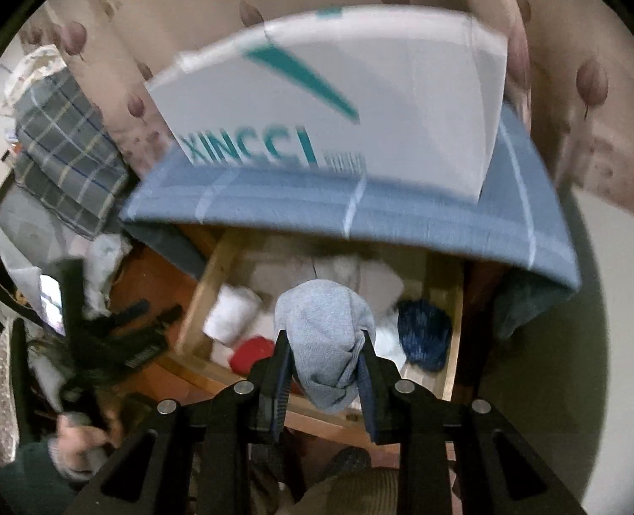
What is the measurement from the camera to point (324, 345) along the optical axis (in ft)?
0.34

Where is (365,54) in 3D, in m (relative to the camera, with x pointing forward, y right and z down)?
(0.106, 0.025, -0.112)

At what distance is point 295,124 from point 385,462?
2.136ft

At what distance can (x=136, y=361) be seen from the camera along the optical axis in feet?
0.55

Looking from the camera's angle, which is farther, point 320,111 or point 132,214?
point 132,214

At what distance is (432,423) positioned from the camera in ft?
0.19

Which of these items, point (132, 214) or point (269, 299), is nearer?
point (132, 214)

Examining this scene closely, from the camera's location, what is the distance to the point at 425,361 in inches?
10.80

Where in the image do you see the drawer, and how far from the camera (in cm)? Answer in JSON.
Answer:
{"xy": [198, 306], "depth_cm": 36.4}

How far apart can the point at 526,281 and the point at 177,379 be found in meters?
0.87

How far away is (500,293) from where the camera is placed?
25.4 centimetres

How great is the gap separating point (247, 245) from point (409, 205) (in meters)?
0.36

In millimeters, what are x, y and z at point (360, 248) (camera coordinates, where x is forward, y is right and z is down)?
(416, 71, -16)

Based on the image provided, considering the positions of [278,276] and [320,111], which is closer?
[320,111]

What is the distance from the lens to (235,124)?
19.0 cm

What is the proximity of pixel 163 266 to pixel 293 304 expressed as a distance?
99.8cm

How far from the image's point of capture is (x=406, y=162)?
0.16m

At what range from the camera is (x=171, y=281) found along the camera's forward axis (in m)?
0.85
